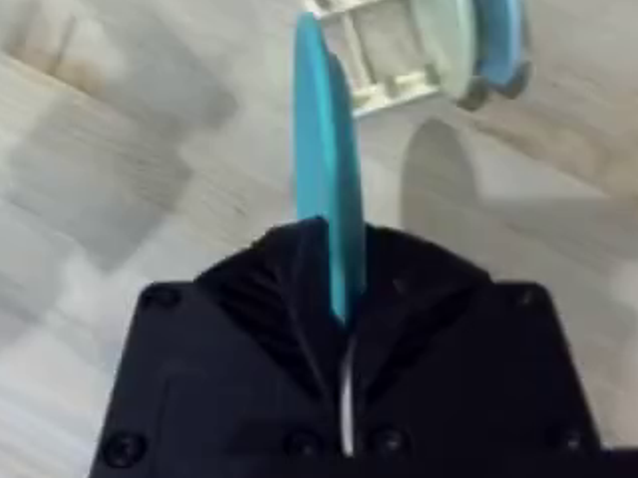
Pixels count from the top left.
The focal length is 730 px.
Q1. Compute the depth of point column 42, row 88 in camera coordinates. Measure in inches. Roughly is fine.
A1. roughly 20 in

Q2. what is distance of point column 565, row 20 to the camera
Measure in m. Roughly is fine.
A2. roughly 0.45 m

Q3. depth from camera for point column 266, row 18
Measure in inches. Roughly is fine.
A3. roughly 19 in

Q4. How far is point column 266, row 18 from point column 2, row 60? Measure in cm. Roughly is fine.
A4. roughly 19 cm

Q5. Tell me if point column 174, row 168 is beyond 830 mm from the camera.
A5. no

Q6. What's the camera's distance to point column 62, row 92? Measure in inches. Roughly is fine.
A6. roughly 20 in

